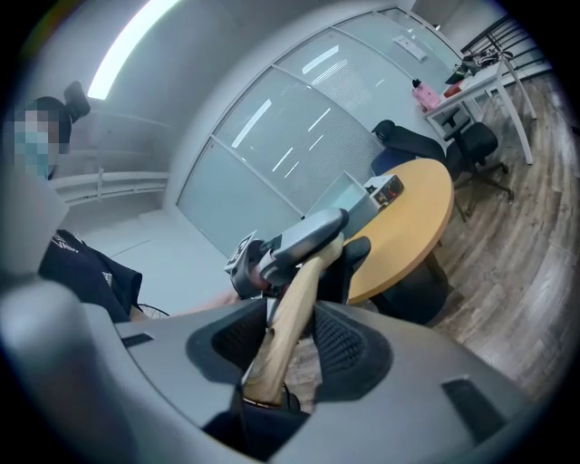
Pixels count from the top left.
What depth does the camera see the spot at pixel (352, 130) at, in meters? 1.11 metres
What is the depth value of the spot at pixel (222, 246), in meters? 1.63 metres
Work out how far the spot at pixel (290, 179) is from the camera's viewpoint. Give it in meters. 1.32 metres
Give me the range from the camera to the spot at pixel (289, 104). Give it in meters. 1.11 metres
Need depth of the spot at pixel (186, 139) from the camera. Give it in meters. 1.31 metres
camera to the spot at pixel (295, 184) distance pls
Give it in meters. 1.32 metres
